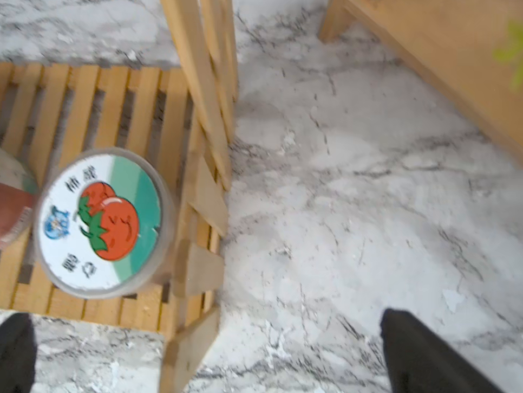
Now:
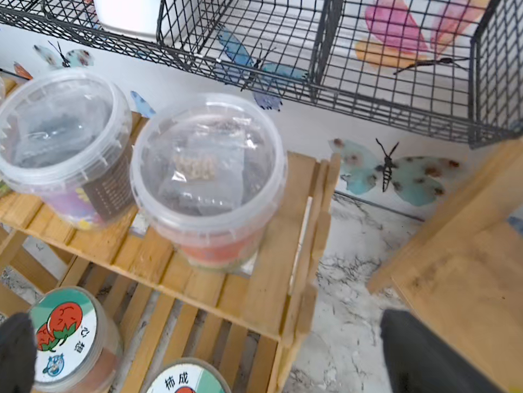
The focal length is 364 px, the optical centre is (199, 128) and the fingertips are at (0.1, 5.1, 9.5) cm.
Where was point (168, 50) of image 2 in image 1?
out of view
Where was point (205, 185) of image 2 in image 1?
out of view
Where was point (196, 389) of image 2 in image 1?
[109, 180]
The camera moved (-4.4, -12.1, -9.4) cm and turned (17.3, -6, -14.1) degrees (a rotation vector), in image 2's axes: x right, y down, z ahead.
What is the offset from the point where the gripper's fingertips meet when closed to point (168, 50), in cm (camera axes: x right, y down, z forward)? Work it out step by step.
Match in image 1: out of view, so can't triangulate
Depth by eye ≈ 26.1 cm
Right of the camera ≈ -2.2 cm
Down from the camera ≈ -5.3 cm
Offset = (right, down, depth) − fingertips = (-2.2, -5.3, 26.1) − (0.1, 5.1, 9.5) = (-2.3, -10.4, 16.6) cm
Would closing now pinch that exact spot? no
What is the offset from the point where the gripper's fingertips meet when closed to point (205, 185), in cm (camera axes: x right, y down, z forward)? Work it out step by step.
Match in image 1: out of view, so can't triangulate
Depth by eye ≈ 15.6 cm
Right of the camera = (x − centre x) × depth / focal length = (205 − 199) × 15.6 / 364 = 0.3 cm
Down from the camera = (y − centre y) × depth / focal length = (185 − 128) × 15.6 / 364 = 2.4 cm
Offset = (right, down, depth) − fingertips = (0.3, 2.4, 15.6) − (0.1, 5.1, 9.5) = (0.2, -2.7, 6.1) cm
Would closing now pinch that exact spot? no
